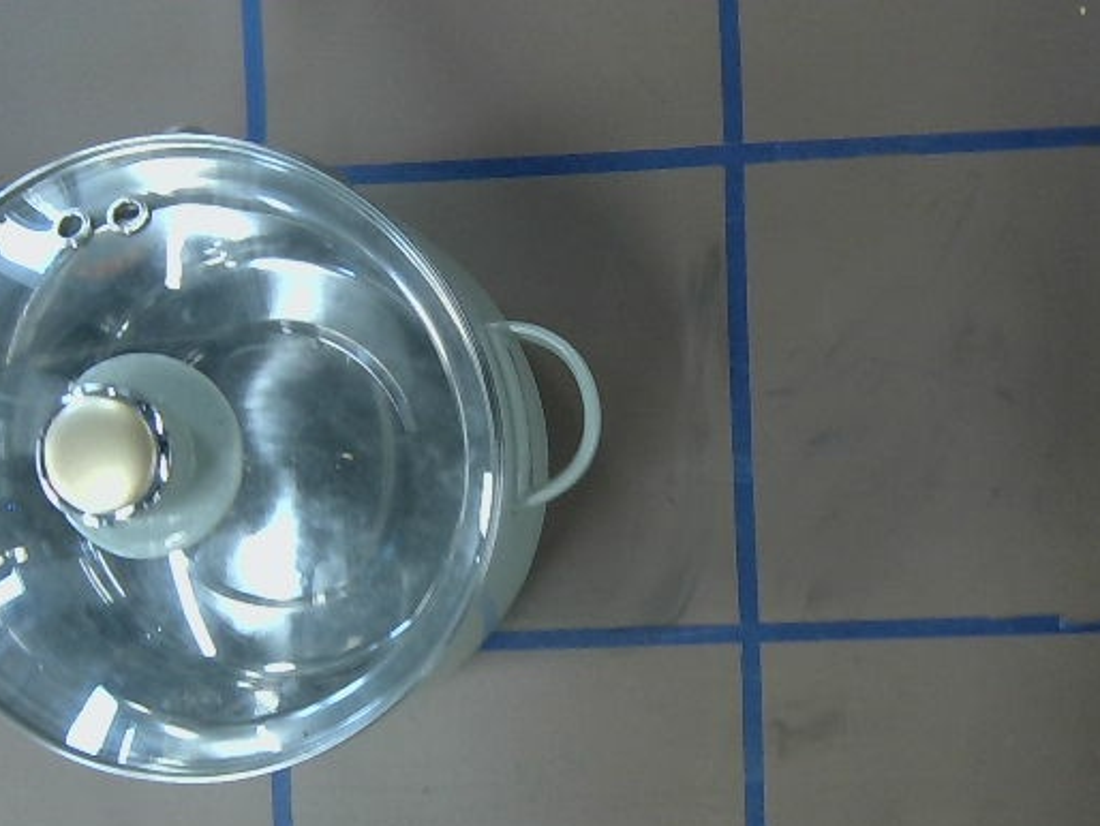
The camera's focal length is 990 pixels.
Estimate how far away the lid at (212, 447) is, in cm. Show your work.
Real size ≈ 23.7 cm
Edges: (212, 138), (212, 775)
Apparent size = 775 - 138 = 637 px
Distance from the camera = focal length · real size / apparent size = 990 · 23.7 / 637 = 36.8 cm
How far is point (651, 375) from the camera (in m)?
0.49
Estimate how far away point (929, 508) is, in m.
0.49
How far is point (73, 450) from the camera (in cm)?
31.1
